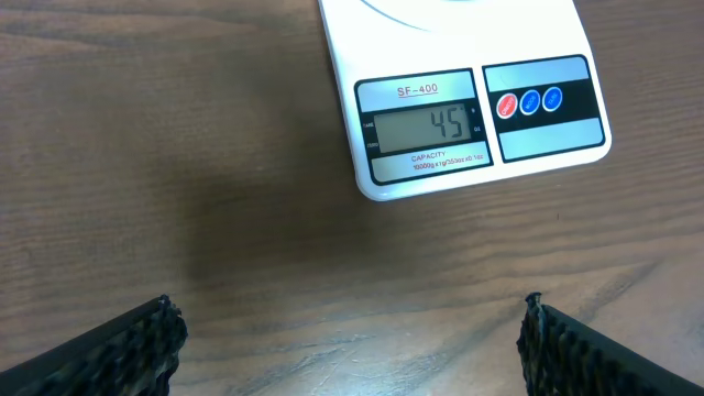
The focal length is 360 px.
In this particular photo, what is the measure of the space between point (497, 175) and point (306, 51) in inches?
5.09

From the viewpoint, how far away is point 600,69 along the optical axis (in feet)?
0.766

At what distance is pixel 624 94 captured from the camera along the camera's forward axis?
9.11 inches

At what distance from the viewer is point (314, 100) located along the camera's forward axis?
7.93 inches

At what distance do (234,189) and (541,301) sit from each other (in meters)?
0.175

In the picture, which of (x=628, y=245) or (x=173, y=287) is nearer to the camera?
(x=173, y=287)

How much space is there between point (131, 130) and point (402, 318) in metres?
0.170

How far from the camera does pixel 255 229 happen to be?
18.2 centimetres

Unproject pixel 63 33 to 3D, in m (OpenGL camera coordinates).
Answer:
(-0.158, 0.089, -0.191)

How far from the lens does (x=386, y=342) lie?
0.586ft

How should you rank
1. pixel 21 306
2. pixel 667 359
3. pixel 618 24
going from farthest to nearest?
pixel 618 24 → pixel 667 359 → pixel 21 306

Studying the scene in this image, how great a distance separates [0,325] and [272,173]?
13.8 centimetres

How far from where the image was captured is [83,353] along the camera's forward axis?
0.062m

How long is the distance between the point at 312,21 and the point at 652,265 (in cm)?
24.7

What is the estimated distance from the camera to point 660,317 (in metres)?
0.201

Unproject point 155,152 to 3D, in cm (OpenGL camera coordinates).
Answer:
(-10.3, 2.4, -18.4)

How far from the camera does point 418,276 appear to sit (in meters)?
0.188

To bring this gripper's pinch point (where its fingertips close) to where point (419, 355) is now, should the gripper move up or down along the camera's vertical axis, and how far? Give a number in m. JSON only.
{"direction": "down", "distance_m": 0.046}

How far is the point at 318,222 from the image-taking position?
187mm

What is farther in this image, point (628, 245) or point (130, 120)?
point (628, 245)

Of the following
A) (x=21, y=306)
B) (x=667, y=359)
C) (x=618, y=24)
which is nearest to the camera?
(x=21, y=306)

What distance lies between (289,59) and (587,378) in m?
0.196

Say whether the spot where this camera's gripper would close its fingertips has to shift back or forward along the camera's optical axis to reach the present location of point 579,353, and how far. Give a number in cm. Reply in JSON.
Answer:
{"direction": "back", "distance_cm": 2.3}

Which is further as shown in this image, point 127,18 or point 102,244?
point 127,18

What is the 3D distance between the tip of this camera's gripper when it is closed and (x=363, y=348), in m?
0.091

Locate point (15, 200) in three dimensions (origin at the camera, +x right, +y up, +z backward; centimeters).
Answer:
(-16.3, -0.1, -17.0)

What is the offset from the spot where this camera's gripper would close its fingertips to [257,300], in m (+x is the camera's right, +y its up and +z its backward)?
(-0.047, -0.016, -0.080)
